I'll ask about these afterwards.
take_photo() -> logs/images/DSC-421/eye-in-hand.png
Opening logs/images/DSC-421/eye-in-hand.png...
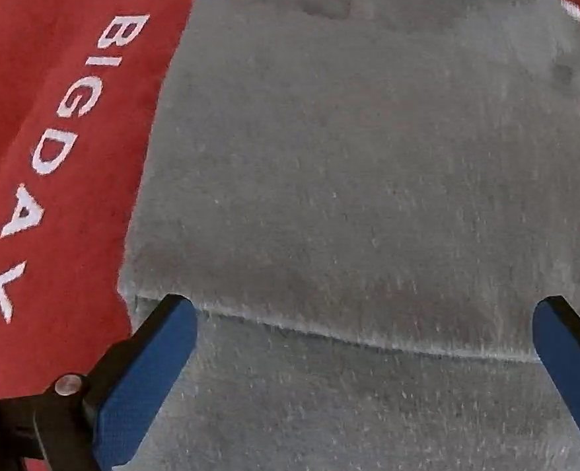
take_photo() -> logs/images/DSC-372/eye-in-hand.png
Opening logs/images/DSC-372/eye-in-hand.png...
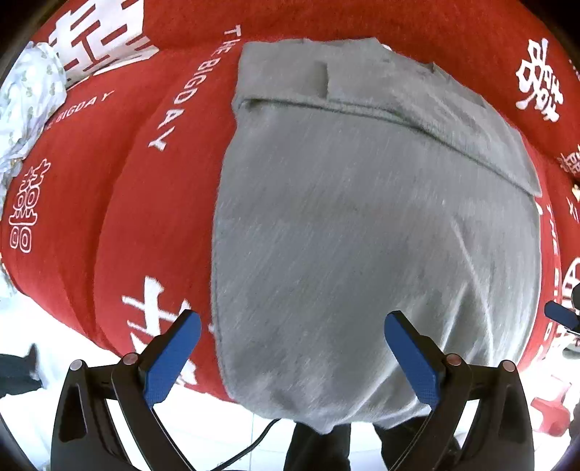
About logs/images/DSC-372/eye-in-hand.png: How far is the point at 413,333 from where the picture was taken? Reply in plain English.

From the lens, the point at 413,333 is about 8.4 centimeters away.

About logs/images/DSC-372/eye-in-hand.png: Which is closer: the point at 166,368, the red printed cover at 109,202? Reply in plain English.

The nearer to the camera, of the point at 166,368 and the red printed cover at 109,202, is the point at 166,368.

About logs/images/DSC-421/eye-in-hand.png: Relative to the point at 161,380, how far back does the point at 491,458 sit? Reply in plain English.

Relative to the point at 161,380, the point at 491,458 is further back by 3.3 centimeters.

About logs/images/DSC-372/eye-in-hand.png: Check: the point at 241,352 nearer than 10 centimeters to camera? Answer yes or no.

No

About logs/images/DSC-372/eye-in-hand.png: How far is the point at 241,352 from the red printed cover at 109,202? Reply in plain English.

The Euclidean distance from the point at 241,352 to the red printed cover at 109,202 measures 23.9 centimeters.

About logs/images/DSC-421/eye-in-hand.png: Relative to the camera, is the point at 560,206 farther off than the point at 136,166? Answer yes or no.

No

